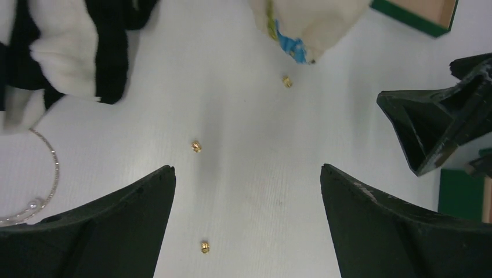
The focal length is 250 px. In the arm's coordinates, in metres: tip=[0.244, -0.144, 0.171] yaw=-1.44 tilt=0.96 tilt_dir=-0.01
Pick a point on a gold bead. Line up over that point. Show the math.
Gold bead: pixel (195, 145)
Spot straight below the gripper: (223, 163)
Error right in the picture ~ -0.033 m
Error up in the picture ~ 0.022 m
Picture right, in the arm's axes = (cos(yaw), sin(yaw)) = (cos(-1.44), sin(-1.44)) = (0.130, -0.991)
Picture up, in the arm's axes = (-sin(yaw), cos(yaw)) = (0.991, 0.130)
Move = error right * picture right + error up * picture up = -0.033 * (0.130, -0.991) + 0.022 * (0.991, 0.130) = (0.018, 0.036) m
New position = tip + move = (0.244, -0.144) + (0.018, 0.036) = (0.262, -0.108) m
Distance to move = sqrt(0.018**2 + 0.036**2) = 0.040 m
Lined up before moving (within 0.02 m)? 0.040 >= 0.02, so no
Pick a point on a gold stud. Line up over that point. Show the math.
Gold stud: pixel (288, 83)
Spot straight below the gripper: (223, 163)
Error right in the picture ~ 0.083 m
Error up in the picture ~ 0.101 m
Picture right, in the arm's axes = (cos(yaw), sin(yaw)) = (cos(-1.44), sin(-1.44)) = (0.130, -0.991)
Picture up, in the arm's axes = (-sin(yaw), cos(yaw)) = (0.991, 0.130)
Move = error right * picture right + error up * picture up = 0.083 * (0.130, -0.991) + 0.101 * (0.991, 0.130) = (0.111, -0.069) m
New position = tip + move = (0.244, -0.144) + (0.111, -0.069) = (0.355, -0.213) m
Distance to move = sqrt(0.111**2 + (-0.069)**2) = 0.131 m
Lined up before moving (within 0.02 m)? 0.131 >= 0.02, so no
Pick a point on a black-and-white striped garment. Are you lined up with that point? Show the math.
Black-and-white striped garment: pixel (64, 41)
Spot straight below the gripper: (223, 163)
Error right in the picture ~ -0.160 m
Error up in the picture ~ 0.123 m
Picture right, in the arm's axes = (cos(yaw), sin(yaw)) = (cos(-1.44), sin(-1.44)) = (0.130, -0.991)
Picture up, in the arm's axes = (-sin(yaw), cos(yaw)) = (0.991, 0.130)
Move = error right * picture right + error up * picture up = -0.160 * (0.130, -0.991) + 0.123 * (0.991, 0.130) = (0.101, 0.175) m
New position = tip + move = (0.244, -0.144) + (0.101, 0.175) = (0.345, 0.031) m
Distance to move = sqrt(0.101**2 + 0.175**2) = 0.202 m
Lined up (within 0.02 m)? 0.202 >= 0.02, so no
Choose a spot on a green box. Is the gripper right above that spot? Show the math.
Green box: pixel (427, 14)
Spot straight below the gripper: (223, 163)
Error right in the picture ~ 0.303 m
Error up in the picture ~ 0.214 m
Picture right, in the arm's axes = (cos(yaw), sin(yaw)) = (cos(-1.44), sin(-1.44)) = (0.130, -0.991)
Picture up, in the arm's axes = (-sin(yaw), cos(yaw)) = (0.991, 0.130)
Move = error right * picture right + error up * picture up = 0.303 * (0.130, -0.991) + 0.214 * (0.991, 0.130) = (0.251, -0.272) m
New position = tip + move = (0.244, -0.144) + (0.251, -0.272) = (0.495, -0.416) m
Distance to move = sqrt(0.251**2 + (-0.272)**2) = 0.370 m
Lined up (within 0.02 m)? 0.370 >= 0.02, so no
